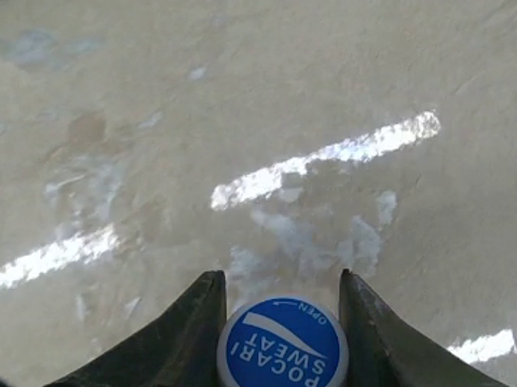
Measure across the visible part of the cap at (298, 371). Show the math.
Actual size ≈ 2.5 cm
Edge pixels: (218, 371), (345, 371)
Size in pixels = 345 − 218 = 127 px
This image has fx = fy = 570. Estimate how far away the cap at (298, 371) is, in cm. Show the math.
Distance = focal length × actual size ÷ size in pixels = 570 × 2.5 ÷ 127 = 11.2 cm
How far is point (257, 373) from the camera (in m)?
0.109
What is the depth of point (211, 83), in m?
0.196
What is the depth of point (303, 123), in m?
0.195
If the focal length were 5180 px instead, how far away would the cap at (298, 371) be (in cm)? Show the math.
Distance = focal length × actual size ÷ size in pixels = 5180 × 2.5 ÷ 127 = 102.0 cm
